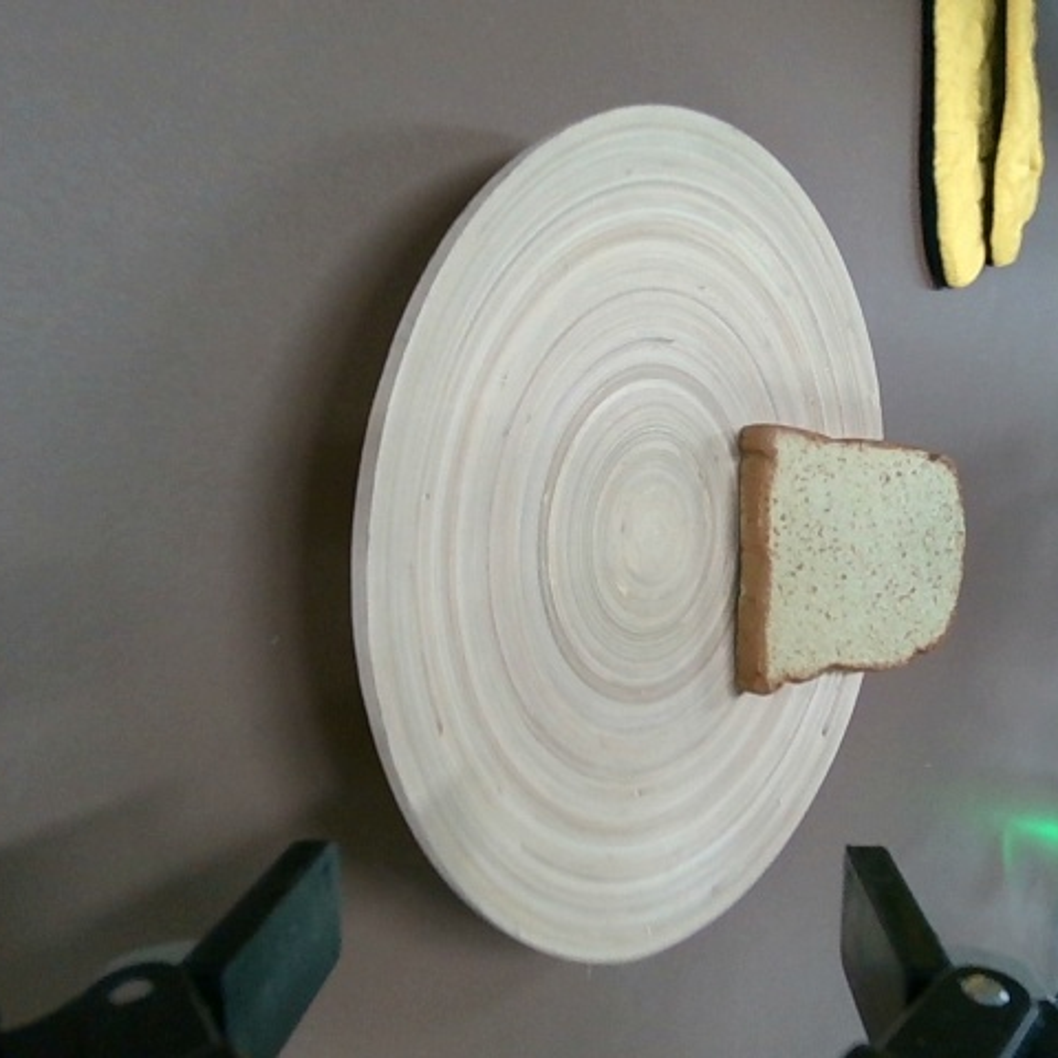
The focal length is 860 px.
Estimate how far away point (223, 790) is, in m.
0.212
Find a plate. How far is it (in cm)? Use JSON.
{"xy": [576, 552], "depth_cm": 29.8}
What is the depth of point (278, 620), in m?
0.222
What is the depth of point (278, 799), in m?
0.224
